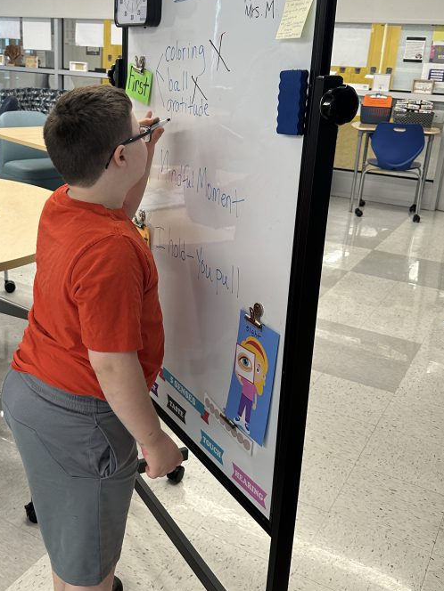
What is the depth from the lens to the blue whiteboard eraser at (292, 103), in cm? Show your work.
Edges: (294, 69), (289, 136)
Actual size across the line of sight ≈ 10.9 cm
Size in pixels = √((294 - 289)² + (136 - 69)²) = 67 px
Focal length ≈ 640 px
Depth = focal length · actual size / size in pixels = 640 · 10.9 / 67 = 104.1 cm
